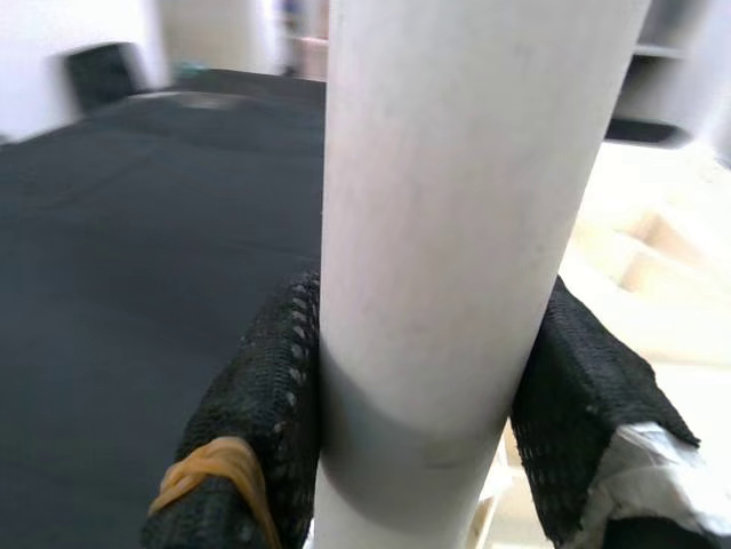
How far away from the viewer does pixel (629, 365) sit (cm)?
Somewhere near 6.2 cm.
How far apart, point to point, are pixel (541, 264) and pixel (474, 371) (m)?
approx 0.017 m
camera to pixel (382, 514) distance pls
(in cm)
About 7.8 cm from the camera.
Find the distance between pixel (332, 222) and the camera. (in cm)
6.1 cm.
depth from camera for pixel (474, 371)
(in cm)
Pixel (474, 371) sits about 6.2 cm away.
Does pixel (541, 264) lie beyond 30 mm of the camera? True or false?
True
